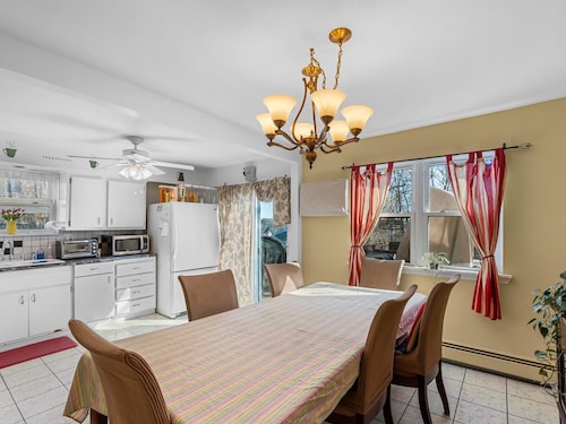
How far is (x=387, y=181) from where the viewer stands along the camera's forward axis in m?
3.31

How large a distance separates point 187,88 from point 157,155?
2.40 m

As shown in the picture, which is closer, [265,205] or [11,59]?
[11,59]

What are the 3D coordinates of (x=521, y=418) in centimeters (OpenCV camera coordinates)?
(169, 147, 204)

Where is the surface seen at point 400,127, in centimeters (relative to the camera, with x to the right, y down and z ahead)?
(127, -91, 326)

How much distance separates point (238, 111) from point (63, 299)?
313 cm

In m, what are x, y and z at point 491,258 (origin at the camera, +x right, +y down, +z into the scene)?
(1.88, 0.42, 2.64)

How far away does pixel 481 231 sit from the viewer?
8.88 ft

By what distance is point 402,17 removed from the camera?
1.59 meters

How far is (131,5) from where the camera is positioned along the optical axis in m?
1.54

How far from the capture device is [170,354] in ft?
4.80

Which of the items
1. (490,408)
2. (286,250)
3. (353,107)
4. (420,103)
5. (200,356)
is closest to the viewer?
(200,356)

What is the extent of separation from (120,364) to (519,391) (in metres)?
3.04

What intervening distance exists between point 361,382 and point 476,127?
2635 millimetres

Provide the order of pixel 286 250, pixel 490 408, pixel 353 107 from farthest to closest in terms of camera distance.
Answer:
1. pixel 286 250
2. pixel 490 408
3. pixel 353 107

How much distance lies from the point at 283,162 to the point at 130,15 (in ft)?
9.66

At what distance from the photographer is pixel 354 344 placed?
1.56 m

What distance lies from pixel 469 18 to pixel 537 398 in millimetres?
2790

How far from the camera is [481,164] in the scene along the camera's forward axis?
2757mm

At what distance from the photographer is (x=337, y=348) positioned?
1.51m

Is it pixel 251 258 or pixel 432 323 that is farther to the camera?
pixel 251 258

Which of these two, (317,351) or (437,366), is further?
(437,366)

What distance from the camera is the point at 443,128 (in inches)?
120
